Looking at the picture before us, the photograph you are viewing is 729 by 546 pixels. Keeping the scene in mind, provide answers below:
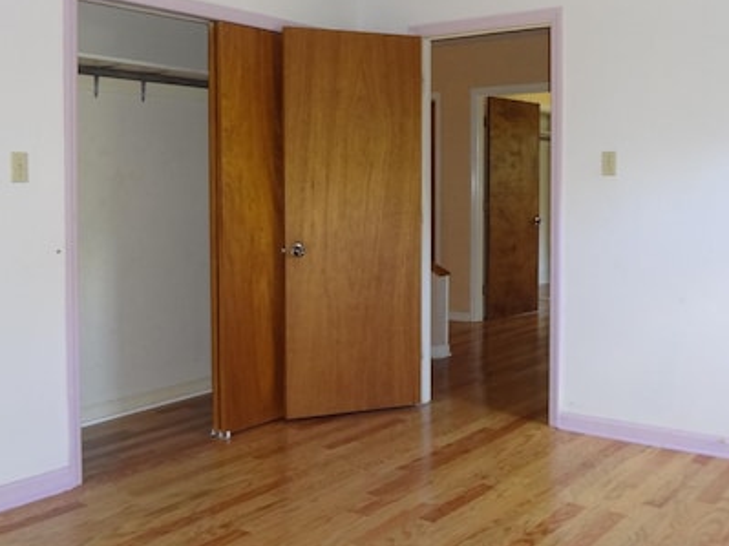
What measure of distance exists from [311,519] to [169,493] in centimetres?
64

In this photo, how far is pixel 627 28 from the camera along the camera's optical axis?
12.6ft

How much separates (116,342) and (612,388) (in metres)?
2.53

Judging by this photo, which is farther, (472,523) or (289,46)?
(289,46)

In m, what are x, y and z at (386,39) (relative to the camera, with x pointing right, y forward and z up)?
(0.11, 4.31, 1.22)

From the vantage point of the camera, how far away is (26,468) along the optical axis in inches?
131

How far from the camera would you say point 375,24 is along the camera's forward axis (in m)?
4.66

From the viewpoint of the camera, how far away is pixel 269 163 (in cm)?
418

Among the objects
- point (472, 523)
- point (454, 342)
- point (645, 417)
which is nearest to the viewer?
point (472, 523)

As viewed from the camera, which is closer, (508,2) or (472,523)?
(472,523)

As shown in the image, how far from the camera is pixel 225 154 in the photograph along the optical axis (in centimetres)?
396

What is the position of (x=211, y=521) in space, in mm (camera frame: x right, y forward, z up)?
(-548, 3094, -885)

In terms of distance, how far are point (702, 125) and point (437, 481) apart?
194cm

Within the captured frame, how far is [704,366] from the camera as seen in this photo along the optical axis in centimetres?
379

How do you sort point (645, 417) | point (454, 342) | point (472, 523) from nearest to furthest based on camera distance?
point (472, 523) → point (645, 417) → point (454, 342)

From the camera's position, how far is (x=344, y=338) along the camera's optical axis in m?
4.40

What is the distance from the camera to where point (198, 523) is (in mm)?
3079

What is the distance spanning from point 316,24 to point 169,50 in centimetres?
81

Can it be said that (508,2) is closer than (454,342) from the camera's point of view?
Yes

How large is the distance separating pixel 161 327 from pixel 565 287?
219 centimetres

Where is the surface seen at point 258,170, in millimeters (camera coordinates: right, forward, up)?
(-522, 4129, 506)

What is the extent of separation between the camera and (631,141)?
388cm

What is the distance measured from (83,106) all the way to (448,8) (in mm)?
1954
